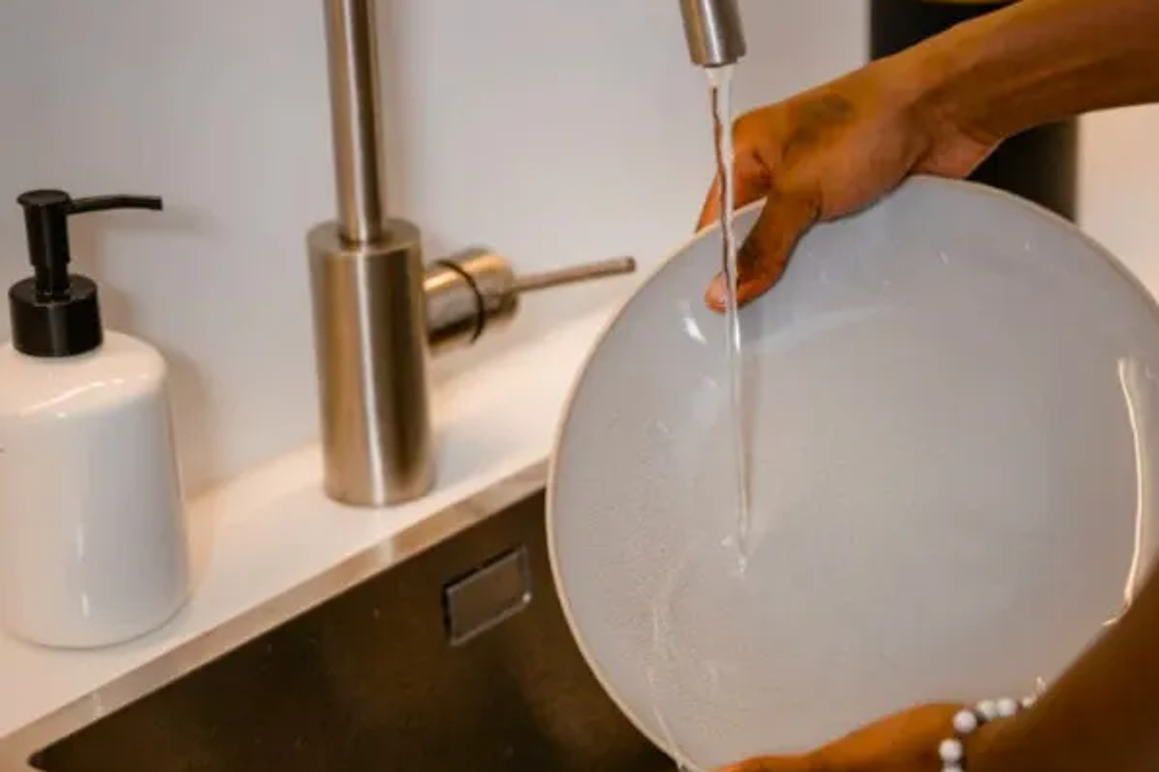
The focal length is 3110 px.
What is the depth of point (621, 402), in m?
1.337
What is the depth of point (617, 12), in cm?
161.0
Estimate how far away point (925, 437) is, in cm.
135.3
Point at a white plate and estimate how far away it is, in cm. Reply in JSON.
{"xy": [869, 474], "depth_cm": 136.1}
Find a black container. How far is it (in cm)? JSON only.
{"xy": [1014, 156], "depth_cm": 160.2}
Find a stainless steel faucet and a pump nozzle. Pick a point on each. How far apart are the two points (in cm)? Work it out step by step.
Stainless steel faucet: pixel (386, 284), depth ≈ 140.4 cm
Pump nozzle: pixel (53, 286), depth ≈ 128.6 cm
Offset across the image ≈ 12.5 cm
Depth offset = 140.4 − 128.6 = 11.8 cm
Total distance = √(offset across the image² + depth offset²) = √(12.5² + 11.8²) = 17.2 cm
